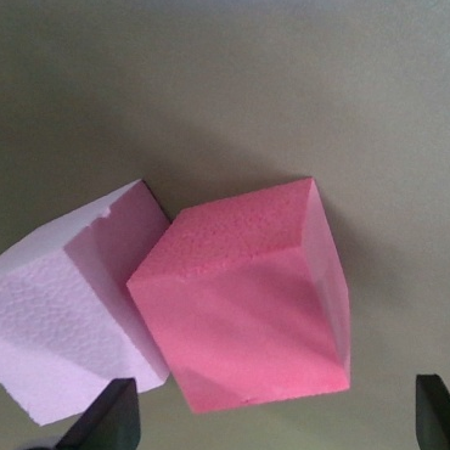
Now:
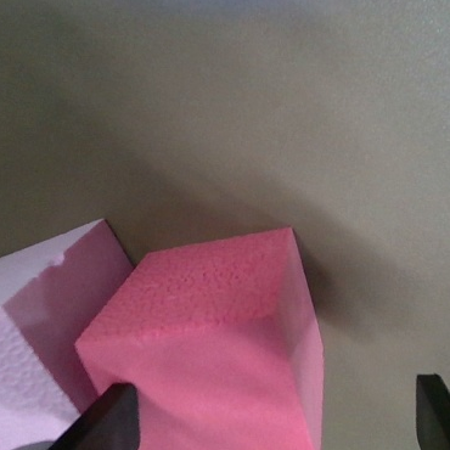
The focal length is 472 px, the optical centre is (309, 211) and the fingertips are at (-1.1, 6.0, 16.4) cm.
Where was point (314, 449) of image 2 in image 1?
[344, 371]
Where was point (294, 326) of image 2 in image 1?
[321, 260]
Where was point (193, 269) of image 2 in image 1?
[225, 218]
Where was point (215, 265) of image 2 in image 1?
[245, 213]
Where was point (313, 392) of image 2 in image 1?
[341, 322]
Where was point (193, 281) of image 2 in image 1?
[226, 227]
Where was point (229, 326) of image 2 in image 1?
[261, 259]
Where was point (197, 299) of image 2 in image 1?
[231, 241]
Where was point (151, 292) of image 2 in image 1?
[189, 239]
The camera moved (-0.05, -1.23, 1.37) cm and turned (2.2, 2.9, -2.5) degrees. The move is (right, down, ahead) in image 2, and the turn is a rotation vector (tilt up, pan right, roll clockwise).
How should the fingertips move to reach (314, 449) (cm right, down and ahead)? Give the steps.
In image 1: (344, 371)
Lens distortion: small
Corrected for the turn = (344, 371) rotated by (-2.2, -2.9, 2.5) degrees = (313, 392)
Shift in y = 392 - 449 = -57 px
Pixels from centre = 392 - 211 = 181 px
Depth = (focal length · move down - pixels from centre · move ahead) / shift = (472 · (-1.23) - 181 · 1.37) / (-57) = (-580.56 - 247.97) / (-57) = -828.53 / (-57) = 14.5 cm
Right of the camera = (x - centre x) · depth / focal length = (314 - 309) · 14.5 / 472 = 0.2 cm
Down from the camera = (y - centre y) · depth / focal length = (449 - 211) · 14.5 / 472 = 7.3 cm
Offset = (right, down, depth) - fingertips = (0.2, 7.3, 14.5) - (-1.1, 6.0, 16.4) = (1.3, 1.3, -1.9) cm
If I closed now, would that point be between the fingertips? maybe
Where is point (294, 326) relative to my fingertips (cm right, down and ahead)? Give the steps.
In image 1: (321, 260)
Lens distortion: small
Corrected for the turn = (321, 260) rotated by (-2.2, -2.9, 2.5) degrees = (295, 278)
Shift in y = 278 - 326 = -48 px
Pixels from centre = 278 - 211 = 67 px
Depth = (focal length · move down - pixels from centre · move ahead) / shift = (472 · (-1.23) - 67 · 1.37) / (-48) = (-580.56 - 91.79) / (-48) = -672.35 / (-48) = 14.0 cm
Right of the camera = (x - centre x) · depth / focal length = (294 - 309) · 14.0 / 472 = -0.4 cm
Down from the camera = (y - centre y) · depth / focal length = (326 - 211) · 14.0 / 472 = 3.4 cm
Offset = (right, down, depth) - fingertips = (-0.4, 3.4, 14.0) - (-1.1, 6.0, 16.4) = (0.7, -2.6, -2.4) cm
If I closed now, would that point be between the fingertips? no
